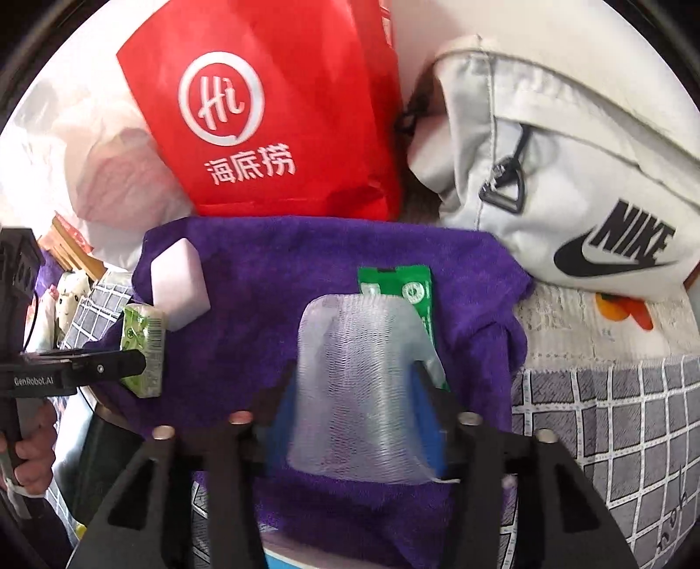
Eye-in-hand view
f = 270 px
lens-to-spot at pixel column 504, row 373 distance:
4.9 inches
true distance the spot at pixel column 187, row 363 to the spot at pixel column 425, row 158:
10.0 inches
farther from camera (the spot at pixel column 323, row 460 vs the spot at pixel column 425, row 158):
the spot at pixel column 425, row 158
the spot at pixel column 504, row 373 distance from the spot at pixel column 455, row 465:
3.2 inches
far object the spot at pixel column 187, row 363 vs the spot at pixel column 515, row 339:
the spot at pixel column 187, row 363
